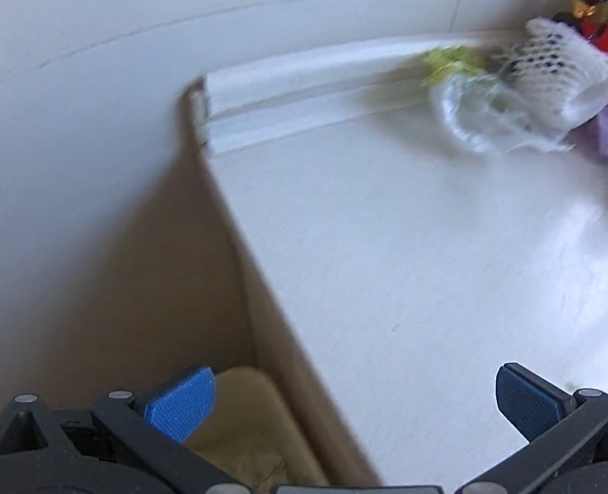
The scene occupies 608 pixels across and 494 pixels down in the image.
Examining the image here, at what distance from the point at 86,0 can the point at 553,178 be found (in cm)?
35.5

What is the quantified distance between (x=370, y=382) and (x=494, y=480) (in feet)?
0.506

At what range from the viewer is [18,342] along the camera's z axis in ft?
1.216

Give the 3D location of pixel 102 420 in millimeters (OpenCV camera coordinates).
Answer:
(-44, 36, 81)

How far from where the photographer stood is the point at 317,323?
22.8 cm

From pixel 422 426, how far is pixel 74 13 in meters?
0.294

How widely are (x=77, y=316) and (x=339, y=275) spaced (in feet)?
0.951

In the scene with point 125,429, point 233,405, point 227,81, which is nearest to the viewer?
point 125,429

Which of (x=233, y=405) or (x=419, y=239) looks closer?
(x=419, y=239)

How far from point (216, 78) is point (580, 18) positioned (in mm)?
333

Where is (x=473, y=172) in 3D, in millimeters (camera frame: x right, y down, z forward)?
(124, -57, 304)

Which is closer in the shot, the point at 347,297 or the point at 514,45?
the point at 347,297

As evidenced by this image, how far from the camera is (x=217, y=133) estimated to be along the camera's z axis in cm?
30.0

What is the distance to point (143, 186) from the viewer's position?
12.68 inches

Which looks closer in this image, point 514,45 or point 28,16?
point 28,16

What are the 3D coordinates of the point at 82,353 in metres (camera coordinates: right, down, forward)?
(-0.252, 0.115, 0.435)

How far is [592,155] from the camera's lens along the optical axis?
33.1 centimetres

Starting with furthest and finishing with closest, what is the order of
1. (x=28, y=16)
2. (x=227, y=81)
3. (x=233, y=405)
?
(x=233, y=405), (x=227, y=81), (x=28, y=16)

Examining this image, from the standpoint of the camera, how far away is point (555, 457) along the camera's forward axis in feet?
0.200

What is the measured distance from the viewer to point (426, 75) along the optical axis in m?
0.347

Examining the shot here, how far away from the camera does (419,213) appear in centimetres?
27.6

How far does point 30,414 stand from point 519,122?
360 mm

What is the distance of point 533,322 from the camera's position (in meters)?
0.229
